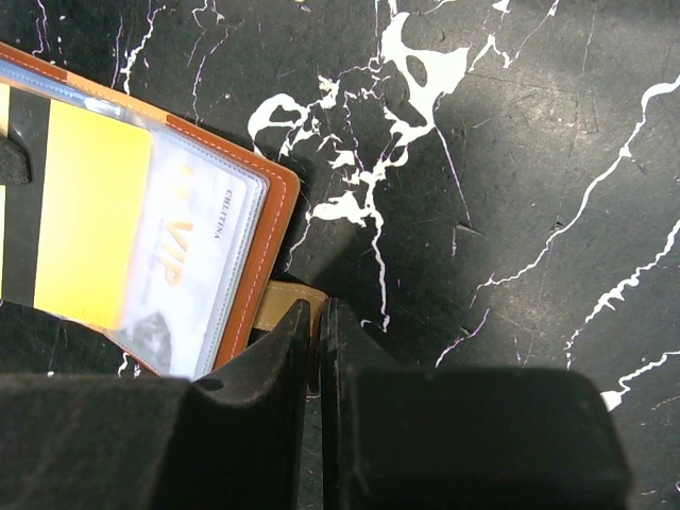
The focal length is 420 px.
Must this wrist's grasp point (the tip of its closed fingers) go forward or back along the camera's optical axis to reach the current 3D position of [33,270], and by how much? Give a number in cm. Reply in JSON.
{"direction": "forward", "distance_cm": 2.0}

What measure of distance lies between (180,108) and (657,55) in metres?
0.148

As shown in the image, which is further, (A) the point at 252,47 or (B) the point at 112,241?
(B) the point at 112,241

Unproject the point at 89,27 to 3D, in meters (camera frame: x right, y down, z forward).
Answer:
(-0.090, -0.083, 0.149)

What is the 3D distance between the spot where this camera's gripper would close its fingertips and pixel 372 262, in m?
0.025

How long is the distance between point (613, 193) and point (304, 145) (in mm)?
97

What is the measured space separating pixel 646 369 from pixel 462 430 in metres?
0.140

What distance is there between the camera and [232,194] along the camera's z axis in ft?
0.452

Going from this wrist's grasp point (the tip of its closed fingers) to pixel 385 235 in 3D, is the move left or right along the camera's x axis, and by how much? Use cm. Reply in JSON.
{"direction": "right", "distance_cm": 2.3}

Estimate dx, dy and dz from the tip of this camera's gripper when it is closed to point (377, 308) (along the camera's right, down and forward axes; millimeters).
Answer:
(22, 1, 3)

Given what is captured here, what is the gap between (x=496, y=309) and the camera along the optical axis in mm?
142

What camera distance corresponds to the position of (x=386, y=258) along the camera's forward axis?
0.146 metres

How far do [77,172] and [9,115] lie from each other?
0.100 ft

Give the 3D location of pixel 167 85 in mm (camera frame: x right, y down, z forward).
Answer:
(-62, -62, 148)

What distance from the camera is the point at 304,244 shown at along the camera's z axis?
6.00 inches

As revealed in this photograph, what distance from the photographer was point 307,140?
0.141m

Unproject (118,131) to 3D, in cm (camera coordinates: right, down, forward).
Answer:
(-7.8, -4.5, 14.5)

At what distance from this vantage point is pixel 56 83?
14.8 centimetres

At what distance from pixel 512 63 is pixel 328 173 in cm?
6.5

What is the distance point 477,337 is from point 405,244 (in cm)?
4.2

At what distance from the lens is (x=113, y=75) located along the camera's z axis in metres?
0.152

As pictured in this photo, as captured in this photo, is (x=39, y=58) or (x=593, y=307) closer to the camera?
(x=593, y=307)

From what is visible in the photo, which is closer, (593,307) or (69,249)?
(593,307)

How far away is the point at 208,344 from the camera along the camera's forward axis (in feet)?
0.516

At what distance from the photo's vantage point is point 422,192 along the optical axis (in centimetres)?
13.7
